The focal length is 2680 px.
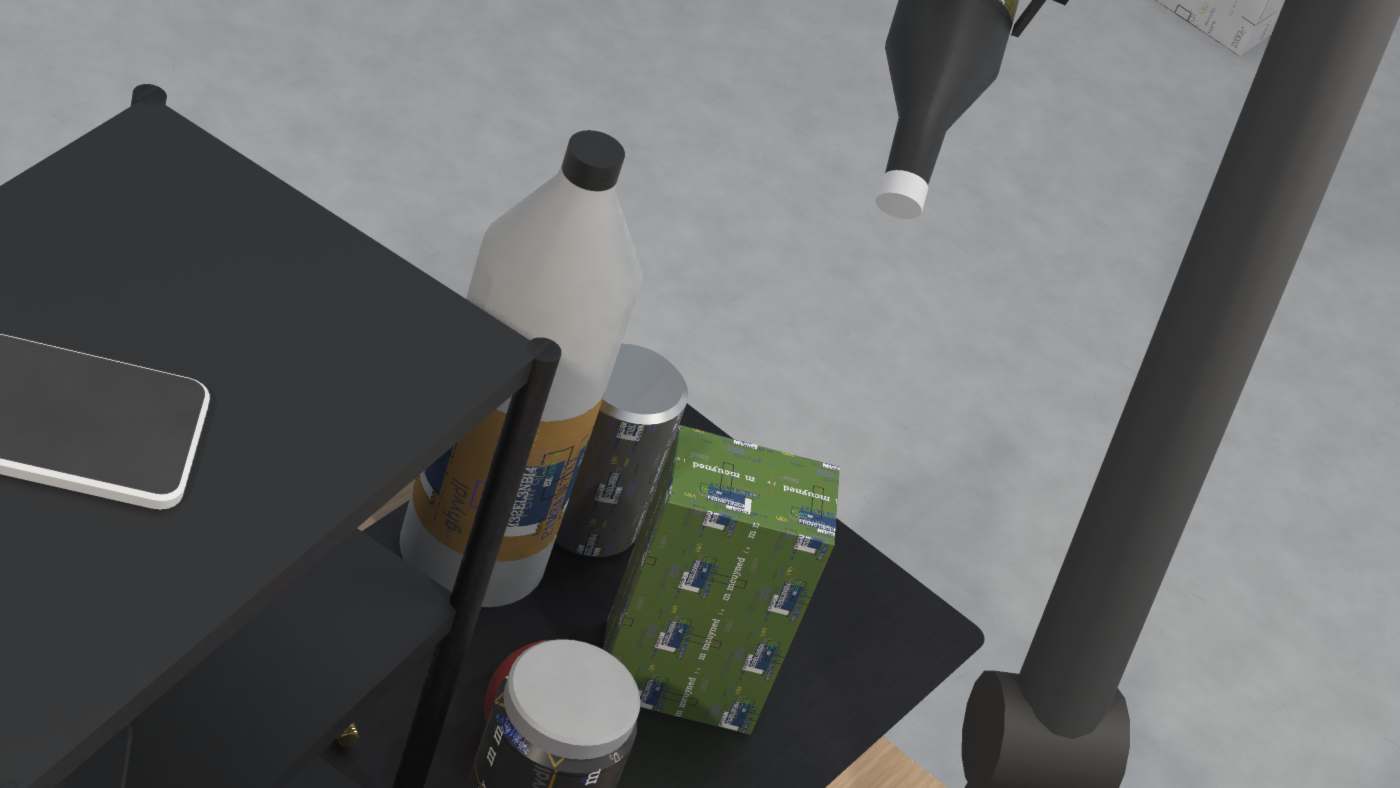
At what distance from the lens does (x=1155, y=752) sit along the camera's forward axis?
9.579 feet

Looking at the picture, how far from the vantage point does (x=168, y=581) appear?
3.402 ft

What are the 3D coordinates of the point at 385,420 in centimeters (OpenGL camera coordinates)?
(-13.3, -1.1, -113.1)

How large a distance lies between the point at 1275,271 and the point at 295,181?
212.7 centimetres

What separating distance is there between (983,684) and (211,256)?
0.484 meters

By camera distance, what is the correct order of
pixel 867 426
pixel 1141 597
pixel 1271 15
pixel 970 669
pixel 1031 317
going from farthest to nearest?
pixel 1271 15
pixel 1031 317
pixel 867 426
pixel 970 669
pixel 1141 597

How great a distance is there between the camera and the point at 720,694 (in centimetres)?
151.9

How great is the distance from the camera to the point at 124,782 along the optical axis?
1166 mm

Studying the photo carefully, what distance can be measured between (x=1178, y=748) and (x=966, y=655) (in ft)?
4.492

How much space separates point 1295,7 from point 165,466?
53.0 cm

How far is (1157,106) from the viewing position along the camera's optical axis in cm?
383.6

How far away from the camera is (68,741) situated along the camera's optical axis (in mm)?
971

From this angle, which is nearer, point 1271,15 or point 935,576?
point 935,576

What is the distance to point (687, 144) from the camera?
3.477 m

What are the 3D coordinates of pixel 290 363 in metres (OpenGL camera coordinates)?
(-0.174, 0.013, -1.140)

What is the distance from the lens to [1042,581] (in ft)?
10.058

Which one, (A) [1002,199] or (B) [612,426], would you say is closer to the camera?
(B) [612,426]
